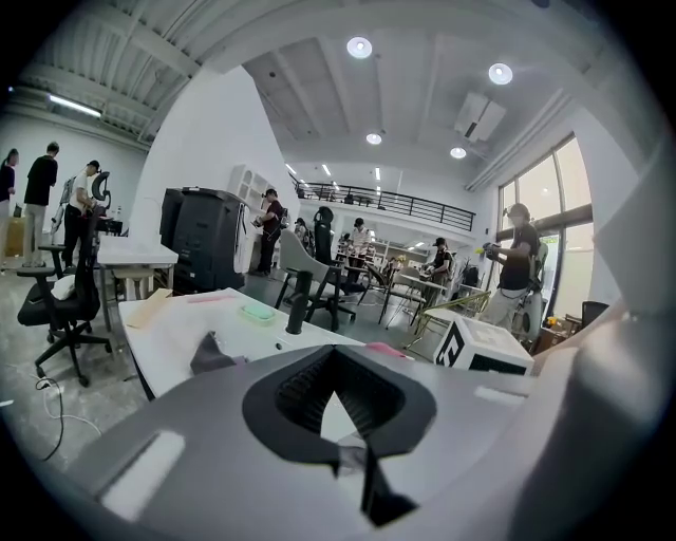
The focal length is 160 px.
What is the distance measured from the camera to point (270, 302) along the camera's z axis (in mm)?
1737

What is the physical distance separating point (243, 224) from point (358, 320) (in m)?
1.70

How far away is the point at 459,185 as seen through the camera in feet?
16.22

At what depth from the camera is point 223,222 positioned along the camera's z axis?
125.5 cm

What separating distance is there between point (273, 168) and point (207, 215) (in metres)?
2.76

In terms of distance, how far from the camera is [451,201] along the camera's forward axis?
17.189 feet

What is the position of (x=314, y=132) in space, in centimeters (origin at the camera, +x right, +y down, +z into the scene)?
(-74.3, -574.0, 563.6)

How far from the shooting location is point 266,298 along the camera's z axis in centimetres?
181.3

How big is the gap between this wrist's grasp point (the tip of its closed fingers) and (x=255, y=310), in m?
0.41

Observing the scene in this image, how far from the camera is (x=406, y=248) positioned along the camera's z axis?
645.9 cm

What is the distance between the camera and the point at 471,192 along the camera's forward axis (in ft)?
15.95

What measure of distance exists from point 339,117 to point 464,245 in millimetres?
6971

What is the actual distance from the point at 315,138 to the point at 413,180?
4.59m

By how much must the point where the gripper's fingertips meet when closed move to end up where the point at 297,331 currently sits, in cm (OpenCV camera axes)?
(-10.2, 12.4, 30.3)

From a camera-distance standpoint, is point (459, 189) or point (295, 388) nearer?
point (295, 388)

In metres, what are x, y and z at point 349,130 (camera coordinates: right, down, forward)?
(0.709, -5.515, 5.294)

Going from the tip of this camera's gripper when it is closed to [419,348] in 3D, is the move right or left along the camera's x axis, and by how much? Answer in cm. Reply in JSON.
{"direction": "right", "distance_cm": 89.3}

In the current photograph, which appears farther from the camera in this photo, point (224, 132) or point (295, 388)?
point (224, 132)

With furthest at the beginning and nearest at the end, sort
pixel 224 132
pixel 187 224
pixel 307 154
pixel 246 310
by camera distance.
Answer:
1. pixel 307 154
2. pixel 224 132
3. pixel 187 224
4. pixel 246 310

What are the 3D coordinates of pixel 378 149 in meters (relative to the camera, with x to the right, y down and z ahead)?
(1.890, -4.702, 5.434)

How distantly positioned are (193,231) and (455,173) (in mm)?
7900

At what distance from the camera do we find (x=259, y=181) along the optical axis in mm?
2763

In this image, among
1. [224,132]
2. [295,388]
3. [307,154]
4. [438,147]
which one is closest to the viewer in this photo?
[295,388]

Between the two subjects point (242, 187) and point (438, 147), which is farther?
point (438, 147)

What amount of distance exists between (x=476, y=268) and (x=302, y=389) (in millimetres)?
6143

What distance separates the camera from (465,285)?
3.98m

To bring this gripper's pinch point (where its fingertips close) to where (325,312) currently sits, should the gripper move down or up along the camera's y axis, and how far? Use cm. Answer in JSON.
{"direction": "down", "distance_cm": 49.1}
